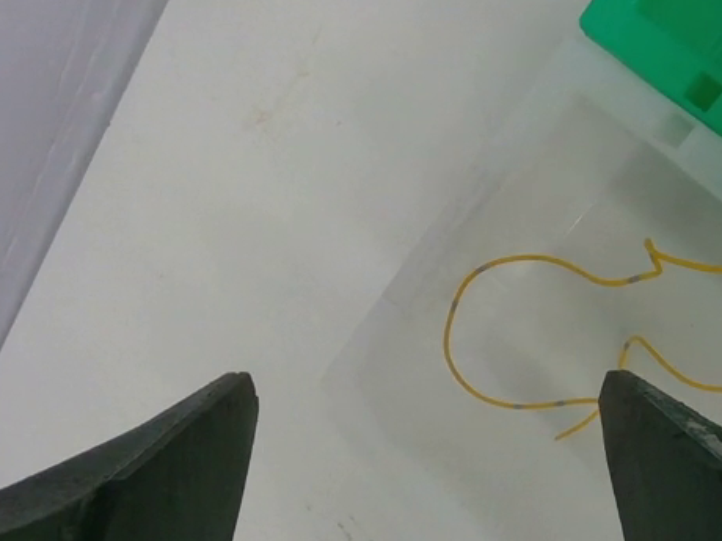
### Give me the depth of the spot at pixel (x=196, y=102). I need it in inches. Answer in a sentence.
The spot at pixel (x=196, y=102) sits 13.3 in from the camera.

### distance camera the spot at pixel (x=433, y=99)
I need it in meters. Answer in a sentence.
The camera sees the spot at pixel (x=433, y=99) at a depth of 0.267 m.

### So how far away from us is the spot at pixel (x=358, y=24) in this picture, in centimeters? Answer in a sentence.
Relative to the camera, the spot at pixel (x=358, y=24) sits at a depth of 28.6 cm.

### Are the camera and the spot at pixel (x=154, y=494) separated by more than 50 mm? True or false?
True

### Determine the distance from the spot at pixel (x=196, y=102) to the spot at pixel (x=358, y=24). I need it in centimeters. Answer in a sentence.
Between the spot at pixel (x=196, y=102) and the spot at pixel (x=358, y=24), the distance is 9.5 cm.

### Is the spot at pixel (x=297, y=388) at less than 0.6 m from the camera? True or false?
True

